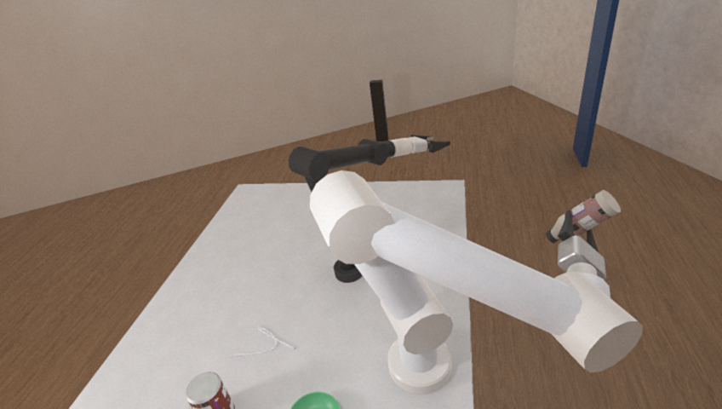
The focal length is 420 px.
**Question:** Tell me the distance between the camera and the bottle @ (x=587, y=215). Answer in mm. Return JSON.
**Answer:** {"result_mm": 876}

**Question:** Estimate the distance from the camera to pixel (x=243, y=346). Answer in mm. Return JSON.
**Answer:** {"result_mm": 1099}

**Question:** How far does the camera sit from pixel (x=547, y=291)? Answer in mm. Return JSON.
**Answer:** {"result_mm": 664}

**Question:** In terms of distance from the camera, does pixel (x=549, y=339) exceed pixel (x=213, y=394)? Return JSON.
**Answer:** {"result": true}

